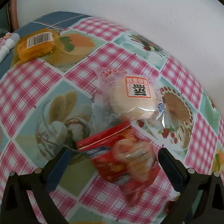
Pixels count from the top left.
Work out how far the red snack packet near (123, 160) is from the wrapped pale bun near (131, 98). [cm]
I get 6 cm.
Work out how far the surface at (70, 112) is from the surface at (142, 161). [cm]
I get 10 cm.
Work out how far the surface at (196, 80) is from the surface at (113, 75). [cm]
I get 24 cm.
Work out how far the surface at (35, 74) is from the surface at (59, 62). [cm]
I get 5 cm.
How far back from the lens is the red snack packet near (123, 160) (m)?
About 0.09 m from the camera.
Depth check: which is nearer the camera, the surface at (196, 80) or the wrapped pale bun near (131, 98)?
The nearer one is the wrapped pale bun near (131, 98).
